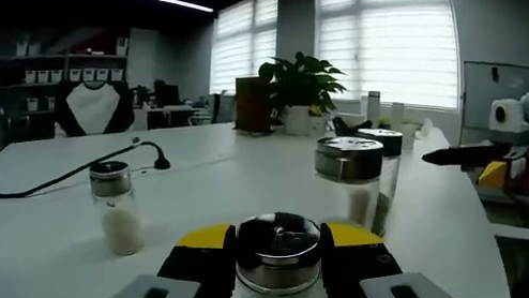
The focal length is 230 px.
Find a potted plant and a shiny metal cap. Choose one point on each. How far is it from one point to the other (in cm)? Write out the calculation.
Potted plant: at (302, 85), depth ~ 93.5 cm
Shiny metal cap: at (345, 160), depth ~ 15.4 cm
Difference across the image ~ 20.2 cm
Depth difference = 93.5 - 15.4 = 78.1 cm
Distance = sqrt(difference across the image**2 + depth difference**2) = sqrt(20.2**2 + 78.1**2) = 80.7 cm
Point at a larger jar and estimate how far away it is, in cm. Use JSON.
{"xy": [345, 192], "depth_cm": 15.4}
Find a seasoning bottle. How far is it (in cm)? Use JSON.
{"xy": [109, 177], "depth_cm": 15.5}
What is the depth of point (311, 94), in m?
0.947
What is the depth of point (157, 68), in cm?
458.3
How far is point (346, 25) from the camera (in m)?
2.531
